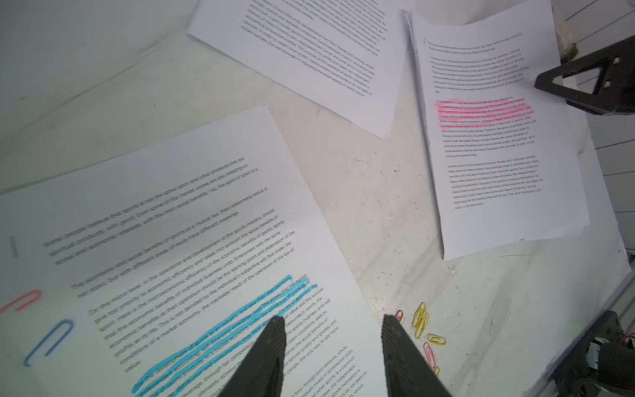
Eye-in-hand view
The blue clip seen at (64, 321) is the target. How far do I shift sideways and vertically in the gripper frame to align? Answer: To center the blue clip seen at (64, 321) on the tool axis, the gripper moves 6.8 inches left and 1.7 inches down.
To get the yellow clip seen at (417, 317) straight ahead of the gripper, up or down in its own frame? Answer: For pointing at the yellow clip seen at (417, 317), the required vertical shift in the end effector's frame is down.
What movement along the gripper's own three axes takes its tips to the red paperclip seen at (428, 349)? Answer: Looks like 4.4 inches right, 6.6 inches down and 3.6 inches forward.
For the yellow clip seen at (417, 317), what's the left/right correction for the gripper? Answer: Best guess: 3.9 inches right.
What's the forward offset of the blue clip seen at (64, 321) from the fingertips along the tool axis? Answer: The blue clip seen at (64, 321) is 1.3 inches ahead.
